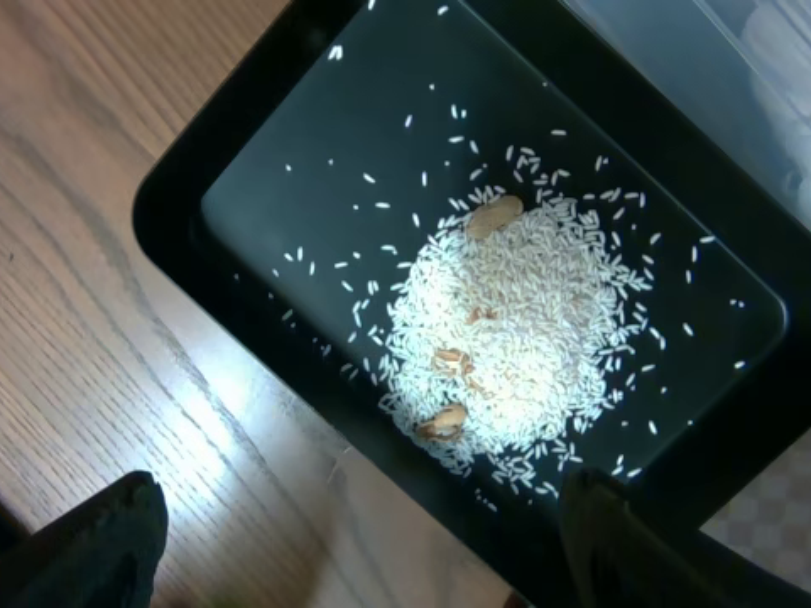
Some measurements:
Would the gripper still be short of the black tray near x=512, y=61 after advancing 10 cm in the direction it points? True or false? True
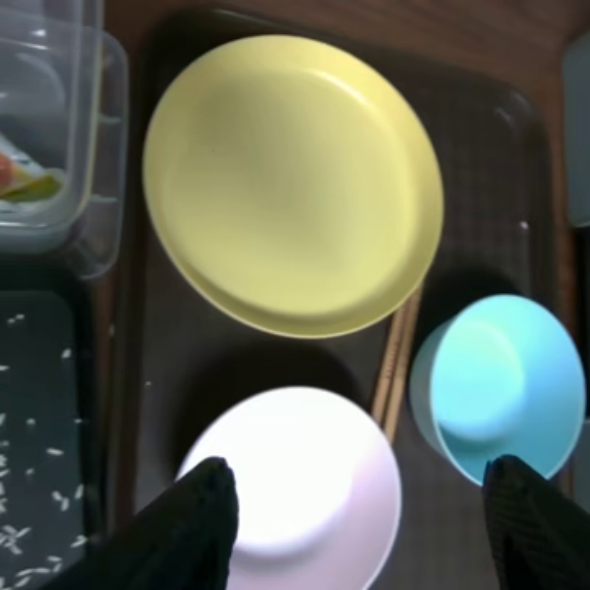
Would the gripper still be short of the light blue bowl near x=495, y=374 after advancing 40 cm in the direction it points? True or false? False
